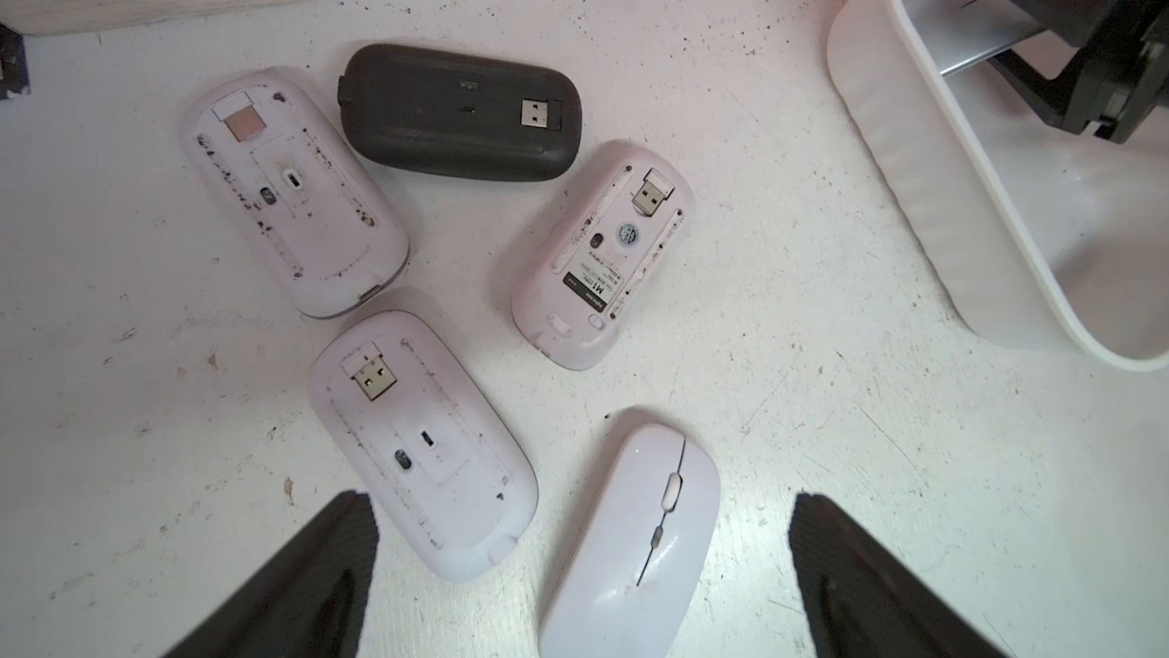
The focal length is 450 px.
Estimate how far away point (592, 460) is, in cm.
22.5
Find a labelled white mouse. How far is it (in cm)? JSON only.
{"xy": [615, 613], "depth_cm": 19.5}
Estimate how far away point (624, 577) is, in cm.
19.6
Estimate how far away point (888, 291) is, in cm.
27.1
